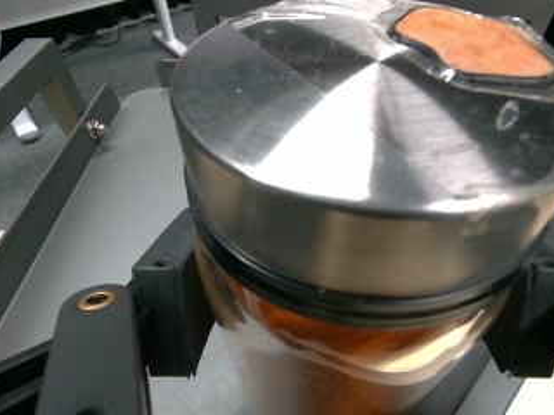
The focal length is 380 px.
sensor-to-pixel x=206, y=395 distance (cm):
14.1
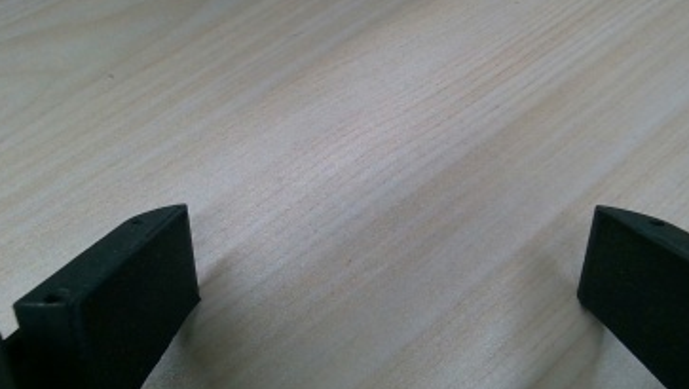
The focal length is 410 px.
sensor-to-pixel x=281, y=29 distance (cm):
19.5
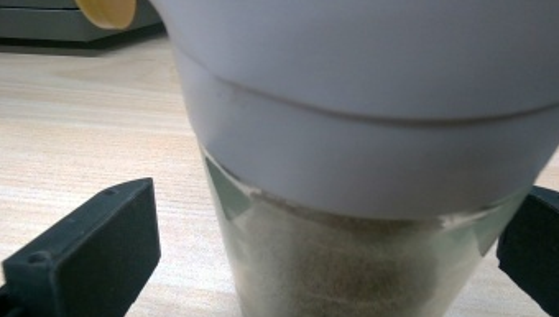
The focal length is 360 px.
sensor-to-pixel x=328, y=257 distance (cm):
6.5
